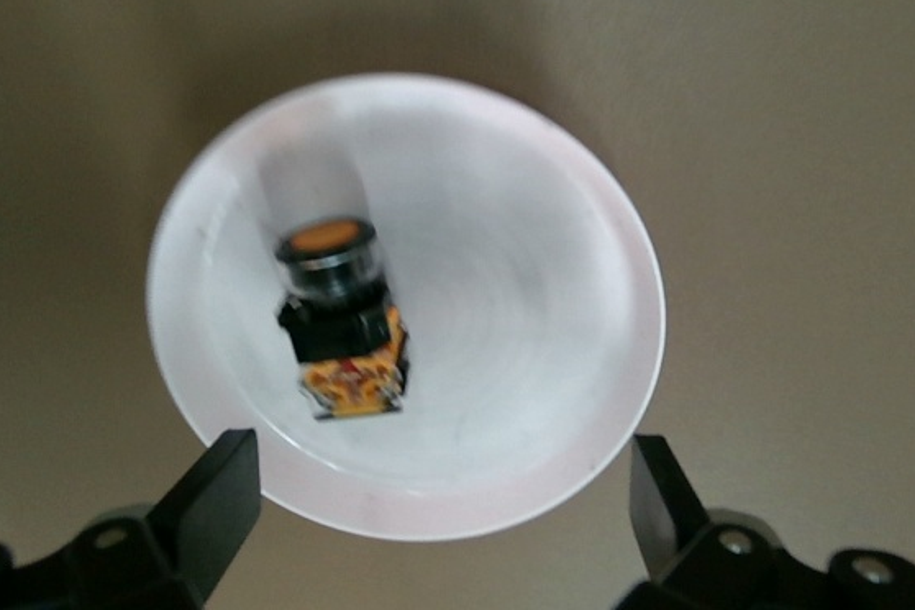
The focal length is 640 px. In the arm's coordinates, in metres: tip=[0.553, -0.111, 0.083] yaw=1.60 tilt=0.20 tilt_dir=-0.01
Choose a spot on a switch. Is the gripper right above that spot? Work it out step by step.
Switch: pixel (340, 314)
Going straight down, the gripper lands at: (463, 311)
Offset right in the picture ≈ -0.039 m
Offset up in the picture ≈ 0.014 m
Picture right, in the arm's axes = (cos(yaw), sin(yaw)) = (cos(1.60), sin(1.60)) = (-0.029, 1.000)
Picture up, in the arm's axes = (-sin(yaw), cos(yaw)) = (-1.000, -0.029)
Move = offset right × picture right + offset up × picture up = -0.039 × (-0.029, 1.000) + 0.014 × (-1.000, -0.029) = (-0.013, -0.039) m
New position = tip + move = (0.553, -0.111) + (-0.013, -0.039) = (0.540, -0.150) m
Length of the move = √((-0.013)² + (-0.039)²) = 0.041 m
Lined up (within 0.02 m)? 0.041 ≥ 0.02, so no
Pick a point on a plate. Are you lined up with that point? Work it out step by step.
Plate: pixel (522, 300)
Going straight down, the gripper lands at: (463, 311)
Offset right in the picture ≈ 0.022 m
Offset up in the picture ≈ 0.004 m
Picture right, in the arm's axes = (cos(yaw), sin(yaw)) = (cos(1.60), sin(1.60)) = (-0.029, 1.000)
Picture up, in the arm's axes = (-sin(yaw), cos(yaw)) = (-1.000, -0.029)
Move = offset right × picture right + offset up × picture up = 0.022 × (-0.029, 1.000) + 0.004 × (-1.000, -0.029) = (-0.005, 0.022) m
New position = tip + move = (0.553, -0.111) + (-0.005, 0.022) = (0.548, -0.089) m
Length of the move = √((-0.005)² + 0.022²) = 0.023 m
Lined up (within 0.02 m)? 0.023 ≥ 0.02, so no
